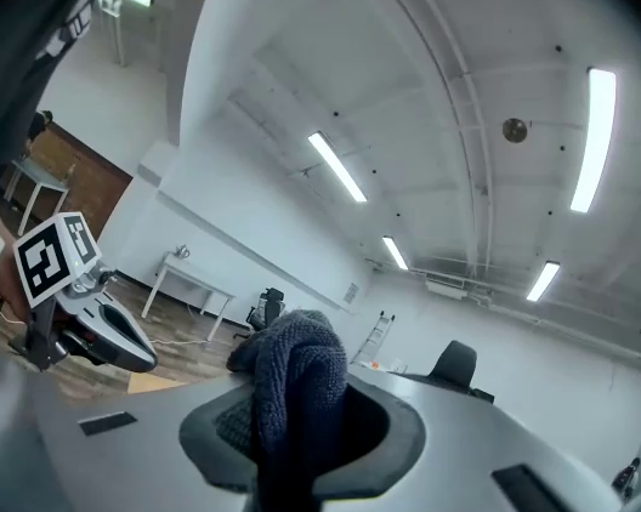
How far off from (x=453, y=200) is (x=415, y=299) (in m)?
2.866

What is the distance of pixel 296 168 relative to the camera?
3.279 m

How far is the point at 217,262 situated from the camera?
2.916 m

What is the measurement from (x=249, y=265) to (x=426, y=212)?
132.29 inches

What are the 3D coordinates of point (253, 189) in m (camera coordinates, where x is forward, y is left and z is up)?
(3.061, 1.177, 1.194)

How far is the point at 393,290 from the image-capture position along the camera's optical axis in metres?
5.069

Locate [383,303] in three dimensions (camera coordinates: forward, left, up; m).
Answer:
(5.056, -1.814, -1.356)

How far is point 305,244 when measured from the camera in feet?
12.865

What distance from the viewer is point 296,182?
3.552 metres

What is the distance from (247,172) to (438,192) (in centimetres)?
314.1

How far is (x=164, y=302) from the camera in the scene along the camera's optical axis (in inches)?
90.39

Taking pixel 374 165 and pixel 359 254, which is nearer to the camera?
pixel 374 165

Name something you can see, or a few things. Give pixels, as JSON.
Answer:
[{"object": "cloth", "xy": [299, 390]}]

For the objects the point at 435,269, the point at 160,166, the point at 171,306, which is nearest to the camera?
the point at 160,166

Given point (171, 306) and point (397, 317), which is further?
point (397, 317)

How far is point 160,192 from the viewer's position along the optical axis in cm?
217.0

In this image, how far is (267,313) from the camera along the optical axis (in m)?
2.121

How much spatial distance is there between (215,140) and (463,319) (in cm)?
608.0
